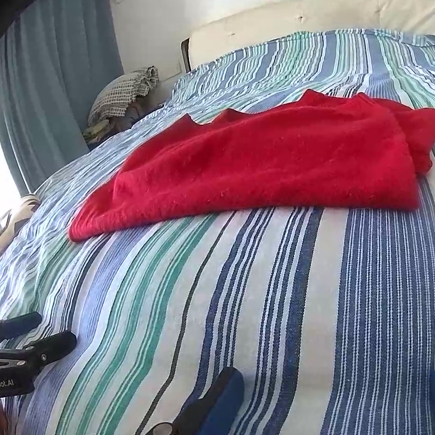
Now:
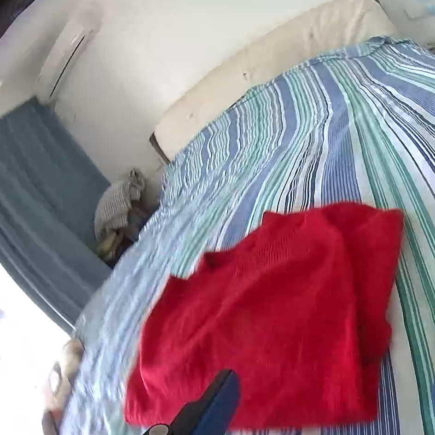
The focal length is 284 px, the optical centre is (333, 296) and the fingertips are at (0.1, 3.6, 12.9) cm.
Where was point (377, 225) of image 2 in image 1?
[422, 113]
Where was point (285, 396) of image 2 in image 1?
[312, 179]
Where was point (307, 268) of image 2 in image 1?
[350, 118]
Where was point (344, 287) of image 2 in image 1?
[391, 129]
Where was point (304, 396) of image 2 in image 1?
[335, 177]
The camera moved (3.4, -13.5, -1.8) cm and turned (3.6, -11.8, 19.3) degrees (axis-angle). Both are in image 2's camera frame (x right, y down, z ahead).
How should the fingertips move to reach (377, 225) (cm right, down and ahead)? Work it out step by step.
Same point in image 1: (422, 113)
Lens distortion: too large to triangulate
Depth by eye ≈ 24.8 cm
Right of the camera ≈ 3.9 cm
Down from the camera ≈ -6.4 cm
Offset = (right, down, depth) - fingertips = (3.9, -6.4, 24.8) - (0.1, 3.6, 12.9) = (3.8, -10.0, 11.9) cm
Between the fingers? no
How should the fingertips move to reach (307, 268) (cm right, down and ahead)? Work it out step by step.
Same point in image 1: (350, 118)
Lens distortion: too large to triangulate
Depth by eye ≈ 26.5 cm
Right of the camera = (x - centre x) × depth / focal length = (307 - 333) × 26.5 / 284 = -2.4 cm
Down from the camera = (y - centre y) × depth / focal length = (268 - 296) × 26.5 / 284 = -2.6 cm
Offset = (right, down, depth) - fingertips = (-2.4, -2.6, 26.5) - (0.1, 3.6, 12.9) = (-2.5, -6.2, 13.6) cm
Between the fingers? no
